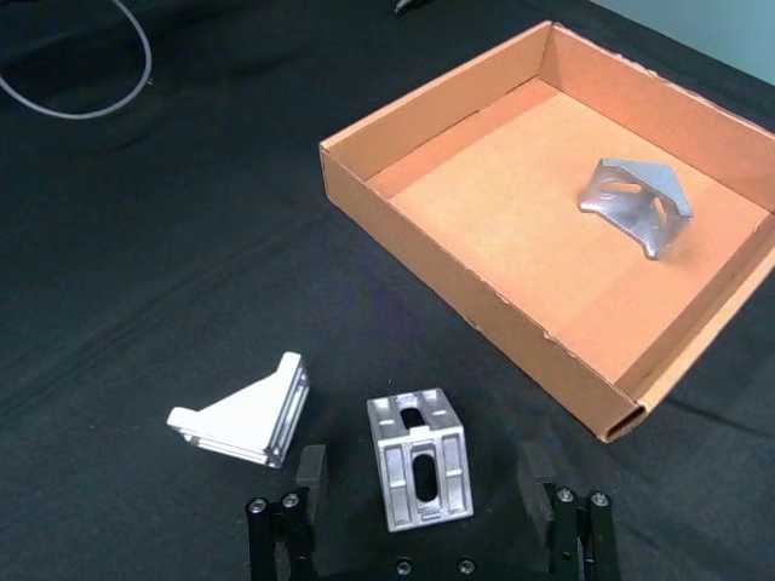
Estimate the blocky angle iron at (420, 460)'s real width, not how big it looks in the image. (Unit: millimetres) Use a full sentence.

The width of the blocky angle iron at (420, 460) is 34 mm.

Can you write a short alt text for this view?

Metal angle brackets on a black cloth, with one lying inside an open cardboard box.

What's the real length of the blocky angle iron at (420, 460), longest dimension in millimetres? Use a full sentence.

Judging from the image, the blocky angle iron at (420, 460) is about 53 mm long.

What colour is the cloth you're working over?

The cloth is black.

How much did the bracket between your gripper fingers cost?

I can't tell what it cost from the photo.

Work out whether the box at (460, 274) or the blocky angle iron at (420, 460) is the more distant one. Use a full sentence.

Of the box at (460, 274) and the blocky angle iron at (420, 460), the one farther from the camera is the box.

